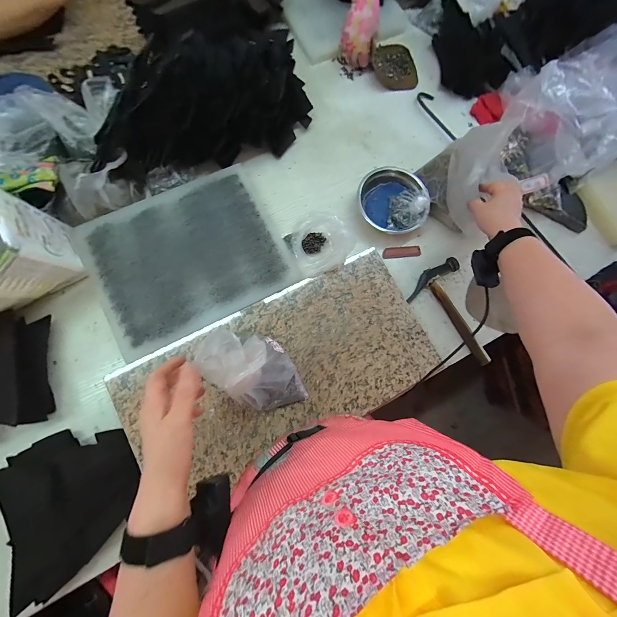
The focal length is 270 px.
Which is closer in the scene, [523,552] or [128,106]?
[523,552]

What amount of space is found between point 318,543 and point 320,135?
776 millimetres

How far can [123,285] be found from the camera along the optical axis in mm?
528

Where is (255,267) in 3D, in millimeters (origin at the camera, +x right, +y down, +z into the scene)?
(-111, -85, 558)

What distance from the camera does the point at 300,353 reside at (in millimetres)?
535

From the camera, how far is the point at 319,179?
660 mm

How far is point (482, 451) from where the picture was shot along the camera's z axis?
132.7 cm

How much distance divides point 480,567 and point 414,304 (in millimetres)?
503

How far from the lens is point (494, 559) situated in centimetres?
15.7

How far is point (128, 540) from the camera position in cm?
23.1

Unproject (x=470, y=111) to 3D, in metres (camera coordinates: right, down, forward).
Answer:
(0.444, -0.540, 0.735)

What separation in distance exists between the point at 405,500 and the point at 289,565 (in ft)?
0.305

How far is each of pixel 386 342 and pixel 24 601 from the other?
0.720m

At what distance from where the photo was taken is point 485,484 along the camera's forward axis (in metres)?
0.202

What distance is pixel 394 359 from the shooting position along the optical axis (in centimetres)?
55.2

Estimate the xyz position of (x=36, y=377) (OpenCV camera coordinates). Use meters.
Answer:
(-0.493, 0.126, 0.487)

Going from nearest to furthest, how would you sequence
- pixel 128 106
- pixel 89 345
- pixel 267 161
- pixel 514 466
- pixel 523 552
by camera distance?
pixel 523 552
pixel 514 466
pixel 128 106
pixel 89 345
pixel 267 161

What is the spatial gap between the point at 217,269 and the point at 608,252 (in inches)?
38.36

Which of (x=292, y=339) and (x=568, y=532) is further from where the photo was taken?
(x=292, y=339)

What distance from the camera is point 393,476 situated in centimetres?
22.2

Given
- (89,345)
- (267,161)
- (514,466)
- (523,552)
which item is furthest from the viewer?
(267,161)

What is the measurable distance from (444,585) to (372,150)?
78.2 centimetres

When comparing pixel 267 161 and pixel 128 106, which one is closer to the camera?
pixel 128 106
